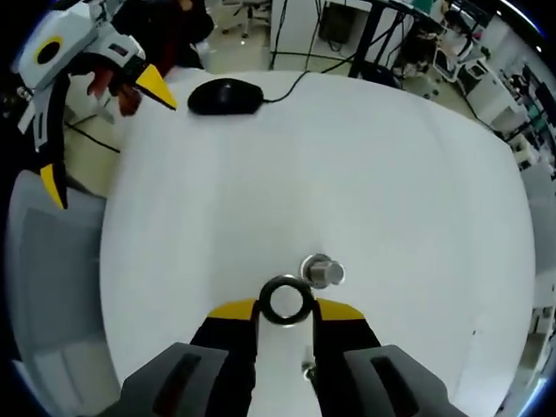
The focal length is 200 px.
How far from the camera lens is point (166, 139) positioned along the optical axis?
0.776 feet

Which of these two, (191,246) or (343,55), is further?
(343,55)

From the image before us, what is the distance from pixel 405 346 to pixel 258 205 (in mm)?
254

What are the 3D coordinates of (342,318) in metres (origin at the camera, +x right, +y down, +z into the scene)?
(0.030, 0.050, 0.078)

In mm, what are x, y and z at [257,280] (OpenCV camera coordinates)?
(-21, 72, 189)

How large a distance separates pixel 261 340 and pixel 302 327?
0.045m

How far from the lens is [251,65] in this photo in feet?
4.367

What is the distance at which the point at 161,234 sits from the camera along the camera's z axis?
0.199 metres

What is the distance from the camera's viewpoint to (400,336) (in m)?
0.170

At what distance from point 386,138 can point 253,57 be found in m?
1.691

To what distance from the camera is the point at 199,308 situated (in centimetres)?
17.8

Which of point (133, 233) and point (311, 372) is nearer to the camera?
point (311, 372)

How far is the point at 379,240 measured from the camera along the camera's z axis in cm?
20.5

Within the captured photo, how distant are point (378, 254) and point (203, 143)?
25.0cm

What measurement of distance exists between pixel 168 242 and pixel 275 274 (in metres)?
0.122

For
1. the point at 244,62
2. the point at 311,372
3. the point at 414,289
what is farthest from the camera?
the point at 244,62

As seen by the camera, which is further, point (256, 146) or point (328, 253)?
point (256, 146)

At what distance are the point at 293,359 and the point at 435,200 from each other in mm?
277

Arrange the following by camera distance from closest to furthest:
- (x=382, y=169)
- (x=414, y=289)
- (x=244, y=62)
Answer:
(x=414, y=289) → (x=382, y=169) → (x=244, y=62)

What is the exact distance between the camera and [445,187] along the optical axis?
9.14 inches

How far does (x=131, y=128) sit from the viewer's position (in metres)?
0.245

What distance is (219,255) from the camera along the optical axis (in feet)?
0.641

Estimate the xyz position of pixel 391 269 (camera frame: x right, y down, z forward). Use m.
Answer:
(0.131, 0.070, 0.195)
